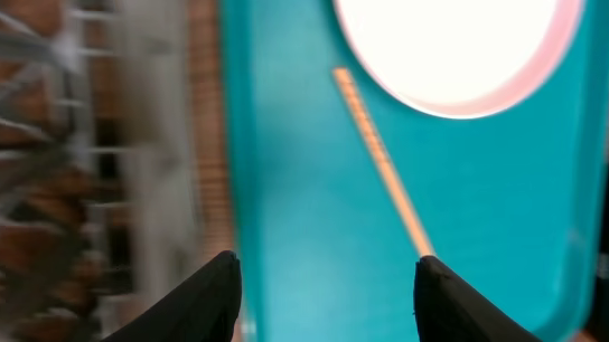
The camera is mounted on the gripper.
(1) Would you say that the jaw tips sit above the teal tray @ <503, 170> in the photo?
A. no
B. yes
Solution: A
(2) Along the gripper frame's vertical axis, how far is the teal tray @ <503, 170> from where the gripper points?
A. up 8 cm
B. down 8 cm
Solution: B
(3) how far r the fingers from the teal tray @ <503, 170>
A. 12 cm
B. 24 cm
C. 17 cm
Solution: B
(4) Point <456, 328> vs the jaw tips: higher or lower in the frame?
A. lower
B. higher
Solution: A
